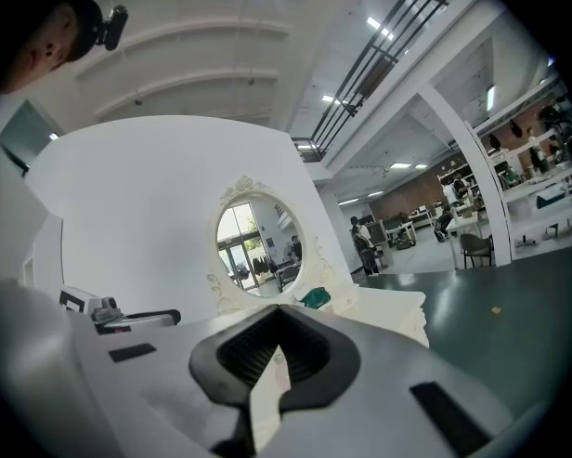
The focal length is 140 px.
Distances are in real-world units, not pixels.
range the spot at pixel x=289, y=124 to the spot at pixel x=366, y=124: 268.1 centimetres.
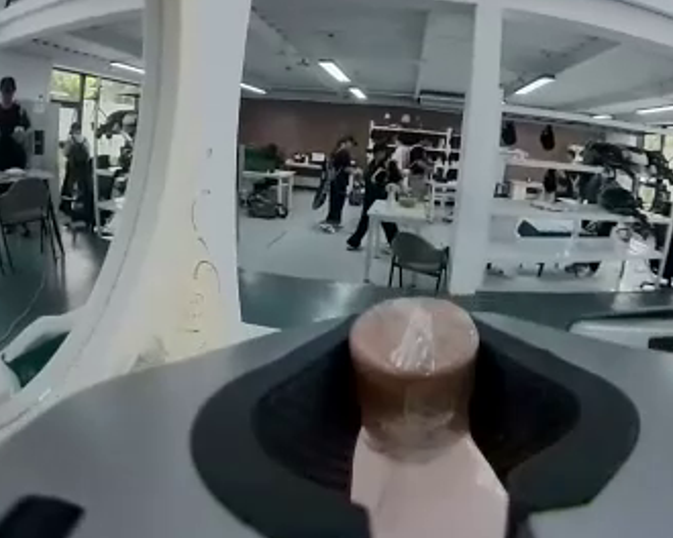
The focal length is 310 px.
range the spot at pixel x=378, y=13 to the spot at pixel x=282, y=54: 192.6 centimetres.
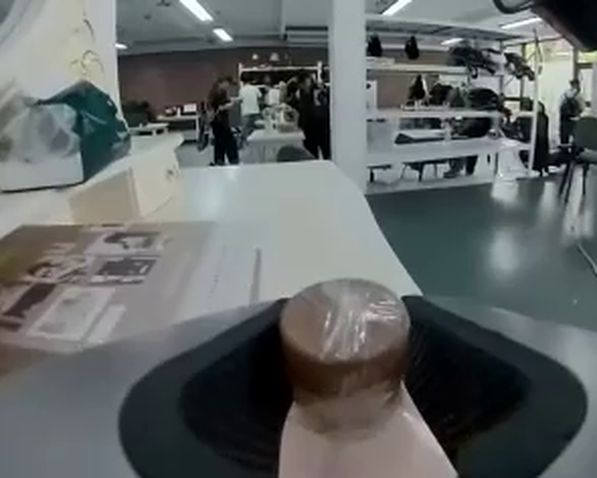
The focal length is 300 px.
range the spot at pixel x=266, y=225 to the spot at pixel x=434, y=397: 30.9 centimetres.
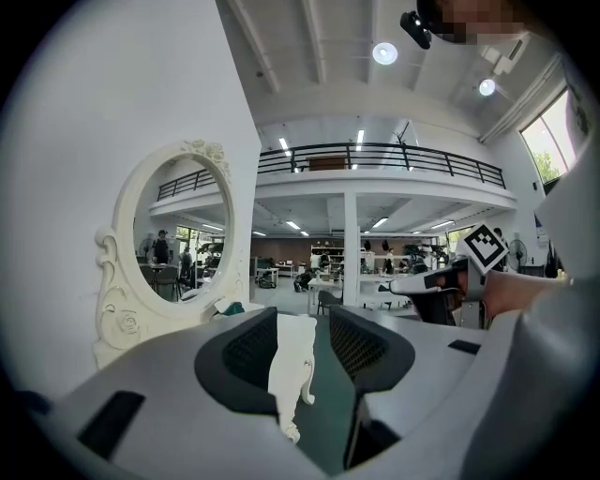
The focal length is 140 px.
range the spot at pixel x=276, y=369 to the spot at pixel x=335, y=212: 368.3 centimetres.
